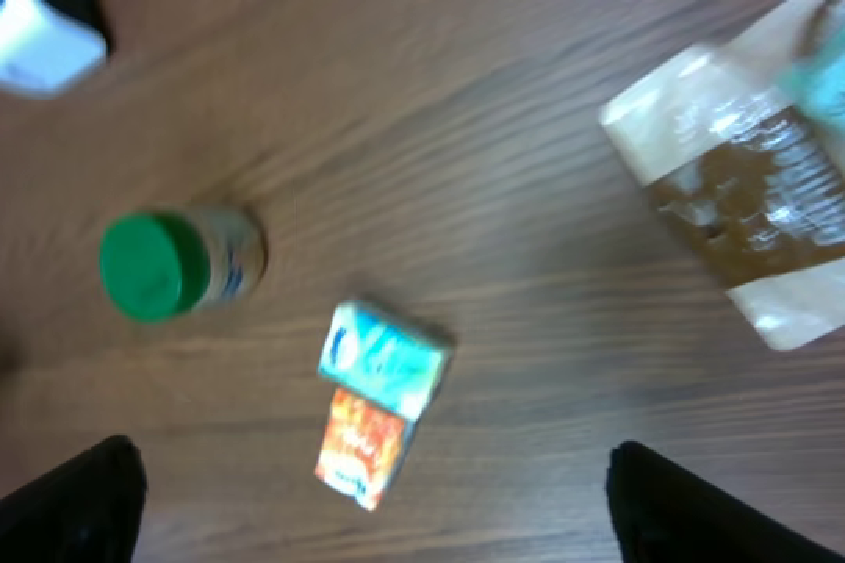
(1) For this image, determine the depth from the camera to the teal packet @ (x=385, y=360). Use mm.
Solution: 309mm.
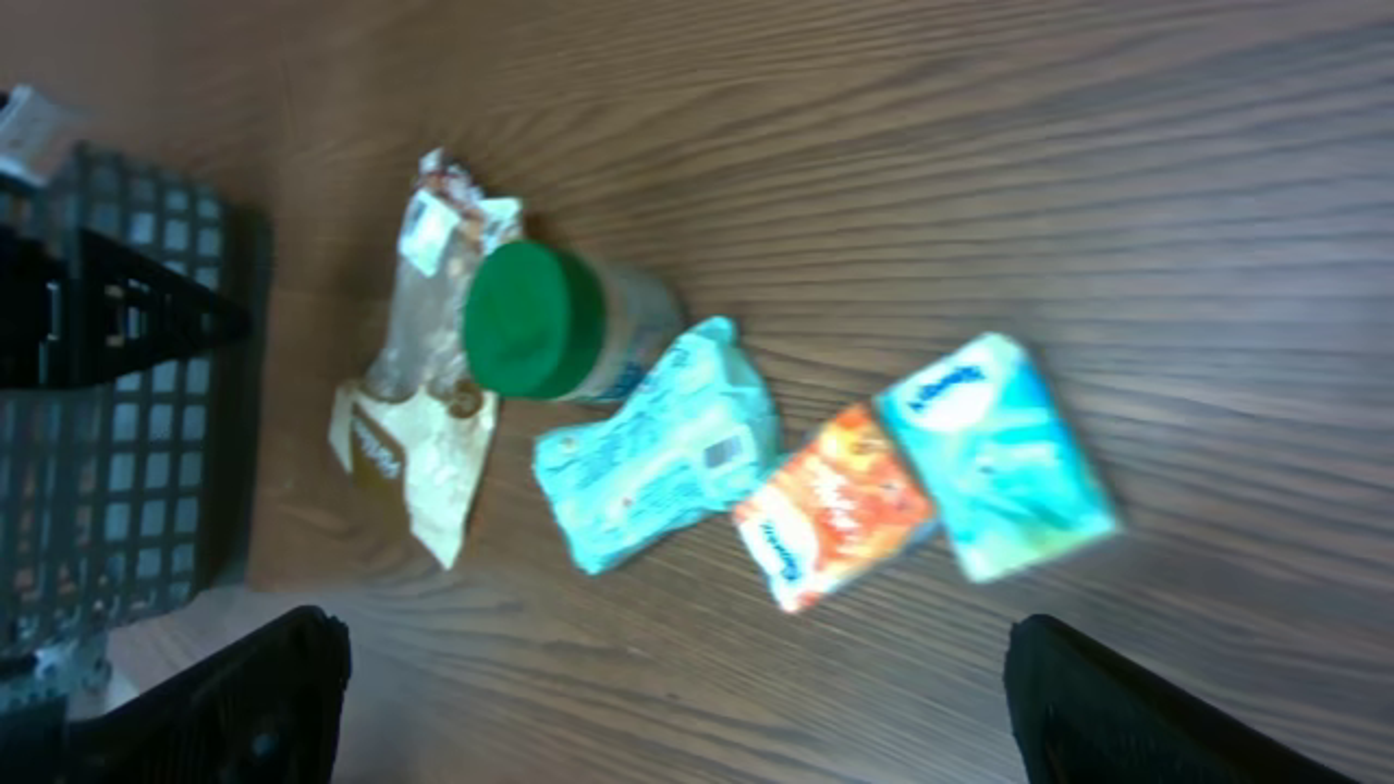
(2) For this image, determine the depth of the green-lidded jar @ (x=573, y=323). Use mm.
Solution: 276mm.
